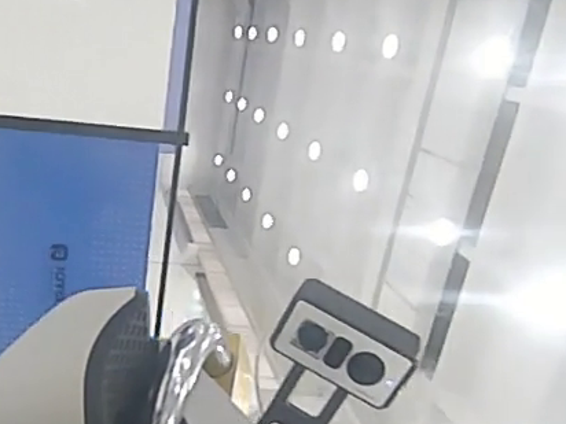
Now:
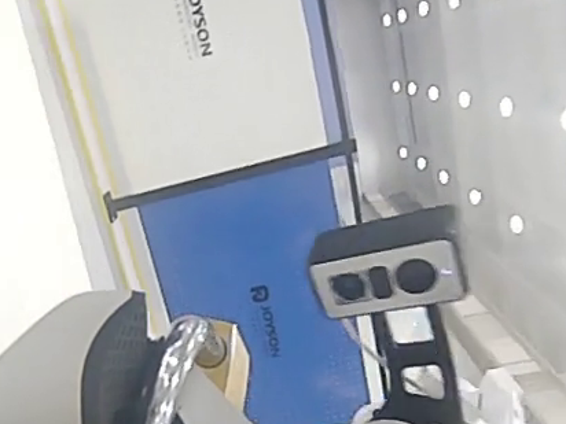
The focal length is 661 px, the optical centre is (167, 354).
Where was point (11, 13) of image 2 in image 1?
out of view
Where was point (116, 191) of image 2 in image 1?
out of view
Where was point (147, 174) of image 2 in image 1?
out of view
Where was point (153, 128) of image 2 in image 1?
out of view
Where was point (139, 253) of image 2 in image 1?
out of view
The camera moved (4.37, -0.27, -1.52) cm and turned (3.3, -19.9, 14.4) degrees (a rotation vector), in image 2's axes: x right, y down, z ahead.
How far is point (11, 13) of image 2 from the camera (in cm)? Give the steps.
Same point in image 1: out of view, so can't triangulate
Depth by eye ≈ 57.1 cm
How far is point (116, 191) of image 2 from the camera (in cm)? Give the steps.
Same point in image 1: out of view, so can't triangulate
Depth by eye ≈ 295.8 cm
